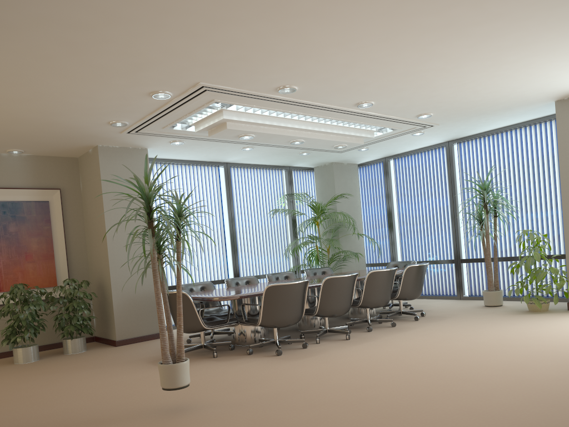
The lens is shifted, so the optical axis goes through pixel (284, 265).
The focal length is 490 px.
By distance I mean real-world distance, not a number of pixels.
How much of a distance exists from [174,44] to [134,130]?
2752mm

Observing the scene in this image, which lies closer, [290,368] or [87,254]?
[290,368]

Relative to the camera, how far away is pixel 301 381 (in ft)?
14.9

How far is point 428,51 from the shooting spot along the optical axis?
4.80 metres

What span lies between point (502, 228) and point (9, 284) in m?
8.21

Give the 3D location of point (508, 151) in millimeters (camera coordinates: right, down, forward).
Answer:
(3948, -2014, 8650)

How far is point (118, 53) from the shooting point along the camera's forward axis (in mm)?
4241

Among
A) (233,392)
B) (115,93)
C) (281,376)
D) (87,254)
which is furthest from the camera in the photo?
(87,254)

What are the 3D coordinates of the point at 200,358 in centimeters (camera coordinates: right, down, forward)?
(-103, 113, 597)

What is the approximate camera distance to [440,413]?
3.40 meters

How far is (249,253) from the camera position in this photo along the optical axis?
9.99 meters

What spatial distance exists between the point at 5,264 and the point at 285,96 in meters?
4.84

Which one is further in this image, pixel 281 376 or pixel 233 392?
pixel 281 376

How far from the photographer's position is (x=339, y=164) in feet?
35.0

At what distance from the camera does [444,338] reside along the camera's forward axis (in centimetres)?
594

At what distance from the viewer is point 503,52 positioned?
500cm

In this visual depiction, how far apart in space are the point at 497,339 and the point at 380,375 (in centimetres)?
187

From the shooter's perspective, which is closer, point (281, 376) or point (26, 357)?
point (281, 376)

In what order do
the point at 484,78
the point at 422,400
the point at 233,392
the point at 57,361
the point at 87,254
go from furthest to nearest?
the point at 87,254 > the point at 57,361 > the point at 484,78 > the point at 233,392 > the point at 422,400

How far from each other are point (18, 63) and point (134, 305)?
13.4 feet

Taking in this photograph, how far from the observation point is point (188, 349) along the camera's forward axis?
607 cm

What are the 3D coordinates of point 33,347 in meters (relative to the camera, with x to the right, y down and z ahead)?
(-3.46, 1.13, 6.75)

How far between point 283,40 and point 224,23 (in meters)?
0.62
